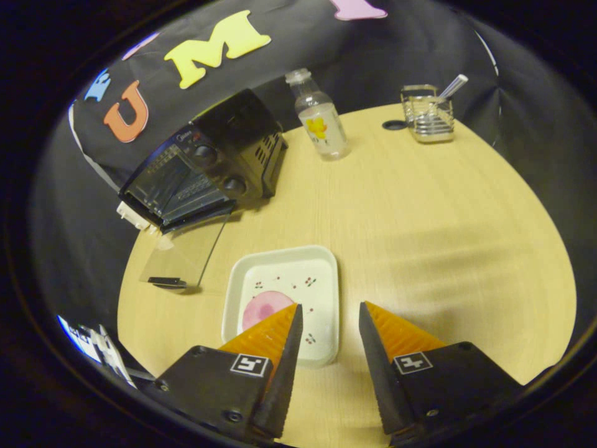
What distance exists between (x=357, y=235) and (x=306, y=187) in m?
0.138

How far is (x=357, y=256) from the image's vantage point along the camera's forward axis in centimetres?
20.5

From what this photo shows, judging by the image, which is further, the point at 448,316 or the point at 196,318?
the point at 196,318

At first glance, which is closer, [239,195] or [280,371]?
[280,371]

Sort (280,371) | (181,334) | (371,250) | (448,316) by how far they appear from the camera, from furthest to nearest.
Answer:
(181,334), (371,250), (448,316), (280,371)

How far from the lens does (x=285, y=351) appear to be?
0.080 metres

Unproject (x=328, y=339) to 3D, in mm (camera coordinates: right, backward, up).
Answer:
(25, -160, -125)

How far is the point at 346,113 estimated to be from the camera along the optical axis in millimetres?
473

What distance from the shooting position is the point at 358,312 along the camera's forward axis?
16.6cm

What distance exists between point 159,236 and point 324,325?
58.0 centimetres

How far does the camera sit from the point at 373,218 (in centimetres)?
22.6

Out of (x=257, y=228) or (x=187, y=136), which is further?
(x=257, y=228)

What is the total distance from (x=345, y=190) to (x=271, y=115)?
0.298 meters

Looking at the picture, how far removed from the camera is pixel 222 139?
0.242 m

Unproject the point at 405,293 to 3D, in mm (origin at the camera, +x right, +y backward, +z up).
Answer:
(97, -156, -74)

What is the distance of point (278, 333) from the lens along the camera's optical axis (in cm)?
9.9

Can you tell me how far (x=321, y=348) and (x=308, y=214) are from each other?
194 mm

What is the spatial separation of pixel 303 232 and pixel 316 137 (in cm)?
18.2

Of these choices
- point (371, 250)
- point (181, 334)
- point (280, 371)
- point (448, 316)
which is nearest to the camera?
point (280, 371)

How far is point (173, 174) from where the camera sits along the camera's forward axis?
1.583ft

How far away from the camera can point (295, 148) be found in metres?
0.432

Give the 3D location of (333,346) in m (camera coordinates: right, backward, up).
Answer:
(0.029, -0.152, -0.129)

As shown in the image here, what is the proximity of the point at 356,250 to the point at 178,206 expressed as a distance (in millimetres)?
431
